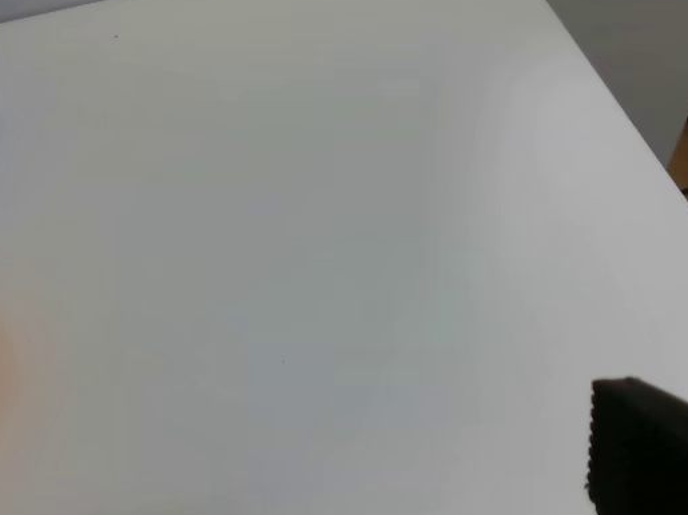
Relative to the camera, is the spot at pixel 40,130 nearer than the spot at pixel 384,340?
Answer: no
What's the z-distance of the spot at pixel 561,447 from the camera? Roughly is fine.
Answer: 40 centimeters
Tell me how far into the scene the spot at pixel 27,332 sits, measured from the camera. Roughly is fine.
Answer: 45 centimeters
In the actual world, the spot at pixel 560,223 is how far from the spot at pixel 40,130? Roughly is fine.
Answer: 35 centimeters
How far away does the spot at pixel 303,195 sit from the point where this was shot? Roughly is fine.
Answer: 51 centimeters
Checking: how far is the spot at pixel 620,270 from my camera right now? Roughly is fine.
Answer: 47 centimeters
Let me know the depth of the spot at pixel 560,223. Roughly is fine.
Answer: 50 centimeters
